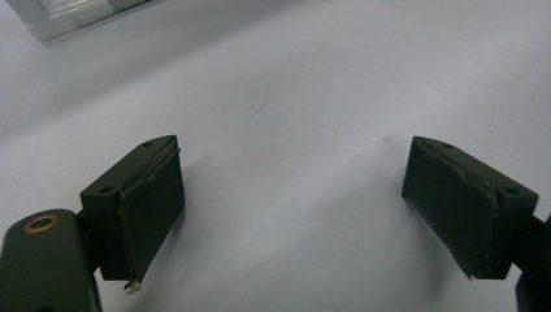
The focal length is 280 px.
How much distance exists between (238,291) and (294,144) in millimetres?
56

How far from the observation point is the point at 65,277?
4.7 cm

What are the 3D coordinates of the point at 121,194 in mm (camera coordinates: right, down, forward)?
(-33, 8, 61)

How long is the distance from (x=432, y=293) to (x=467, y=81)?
0.310 feet

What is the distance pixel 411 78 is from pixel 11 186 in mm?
167

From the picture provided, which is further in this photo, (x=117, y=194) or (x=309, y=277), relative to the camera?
(x=309, y=277)

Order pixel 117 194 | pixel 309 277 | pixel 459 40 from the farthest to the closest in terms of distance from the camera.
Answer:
1. pixel 459 40
2. pixel 309 277
3. pixel 117 194

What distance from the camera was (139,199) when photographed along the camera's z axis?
2.60 inches

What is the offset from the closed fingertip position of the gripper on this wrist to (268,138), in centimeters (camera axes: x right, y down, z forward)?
(-1.3, -0.9, 0.1)

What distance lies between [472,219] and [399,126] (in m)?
0.057

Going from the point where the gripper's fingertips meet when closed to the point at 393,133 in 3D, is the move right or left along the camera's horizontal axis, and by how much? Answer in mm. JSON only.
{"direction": "right", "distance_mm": 38}

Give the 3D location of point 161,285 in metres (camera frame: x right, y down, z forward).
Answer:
(-0.036, 0.041, 0.089)

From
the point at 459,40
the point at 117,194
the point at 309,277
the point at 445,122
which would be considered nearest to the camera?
the point at 117,194

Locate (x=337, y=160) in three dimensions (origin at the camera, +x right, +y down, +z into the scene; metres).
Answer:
(0.024, 0.002, 0.109)

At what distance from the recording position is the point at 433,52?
0.135 m

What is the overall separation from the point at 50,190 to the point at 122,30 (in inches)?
3.23

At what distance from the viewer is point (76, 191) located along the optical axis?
102 mm

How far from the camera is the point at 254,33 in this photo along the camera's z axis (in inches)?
5.41

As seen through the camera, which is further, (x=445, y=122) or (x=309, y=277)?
(x=445, y=122)

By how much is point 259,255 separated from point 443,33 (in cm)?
13.9

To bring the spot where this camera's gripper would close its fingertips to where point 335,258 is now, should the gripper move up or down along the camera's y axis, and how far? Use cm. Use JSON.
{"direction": "down", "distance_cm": 3.2}

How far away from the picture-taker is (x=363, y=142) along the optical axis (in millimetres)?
113

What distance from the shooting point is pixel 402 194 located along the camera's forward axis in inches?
4.06

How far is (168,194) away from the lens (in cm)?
8.1

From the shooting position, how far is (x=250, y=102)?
0.120m

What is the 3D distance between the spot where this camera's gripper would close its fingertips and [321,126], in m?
0.017

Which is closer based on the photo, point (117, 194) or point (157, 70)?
point (117, 194)
